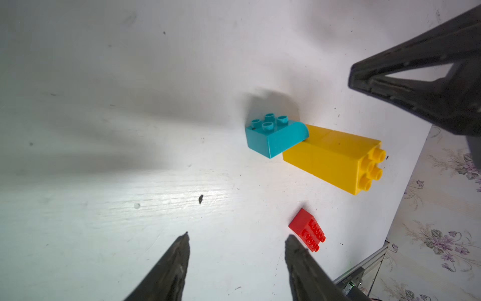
[request] distance camera the yellow block
Report lengths in cm. Number only.
[reply] 12.9
[request] lateral offset of the yellow block from the gripper fingers in cm?
[reply] right by 8.0
